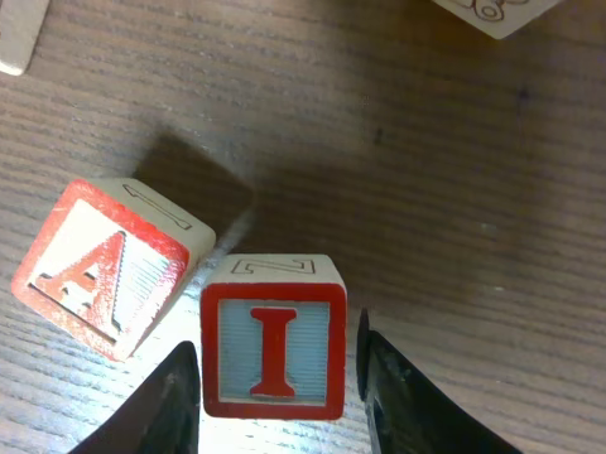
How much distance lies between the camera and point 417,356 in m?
0.118

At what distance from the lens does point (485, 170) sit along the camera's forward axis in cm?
11.3

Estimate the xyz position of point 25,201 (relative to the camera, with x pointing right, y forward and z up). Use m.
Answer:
(-0.078, 0.109, 0.007)

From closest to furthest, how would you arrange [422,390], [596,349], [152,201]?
[422,390], [152,201], [596,349]

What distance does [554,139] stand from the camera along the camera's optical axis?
11.3 cm

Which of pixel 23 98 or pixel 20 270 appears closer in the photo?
pixel 20 270

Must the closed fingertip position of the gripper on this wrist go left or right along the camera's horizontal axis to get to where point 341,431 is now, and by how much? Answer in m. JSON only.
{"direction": "right", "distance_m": 0.019}

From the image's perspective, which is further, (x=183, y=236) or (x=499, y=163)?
(x=499, y=163)

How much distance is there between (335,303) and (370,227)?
0.116 feet

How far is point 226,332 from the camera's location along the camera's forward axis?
0.084 m

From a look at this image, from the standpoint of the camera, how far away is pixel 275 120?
109 mm

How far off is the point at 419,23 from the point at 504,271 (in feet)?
0.230

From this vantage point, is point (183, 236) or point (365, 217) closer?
point (183, 236)

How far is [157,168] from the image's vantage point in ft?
0.360

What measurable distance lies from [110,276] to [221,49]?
2.56 inches

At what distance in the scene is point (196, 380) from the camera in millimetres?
93

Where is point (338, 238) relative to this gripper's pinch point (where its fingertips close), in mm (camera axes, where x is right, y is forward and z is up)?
(18, 19, 31)

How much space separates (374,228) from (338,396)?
0.151 ft

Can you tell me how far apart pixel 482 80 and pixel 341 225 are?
0.053 m

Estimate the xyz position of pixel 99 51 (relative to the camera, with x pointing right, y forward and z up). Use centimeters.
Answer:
(-5.5, 10.6, 4.8)

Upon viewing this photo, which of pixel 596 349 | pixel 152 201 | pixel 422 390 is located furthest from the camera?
pixel 596 349

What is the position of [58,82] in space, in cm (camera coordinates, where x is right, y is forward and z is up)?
(-6.7, 10.6, 4.0)

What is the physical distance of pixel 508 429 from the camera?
122mm

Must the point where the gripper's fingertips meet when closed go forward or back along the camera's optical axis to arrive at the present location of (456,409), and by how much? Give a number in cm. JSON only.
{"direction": "back", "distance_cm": 3.1}

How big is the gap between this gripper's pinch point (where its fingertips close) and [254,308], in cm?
2.1

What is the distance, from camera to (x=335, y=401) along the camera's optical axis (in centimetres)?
8.6

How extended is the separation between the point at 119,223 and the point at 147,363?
0.054 metres
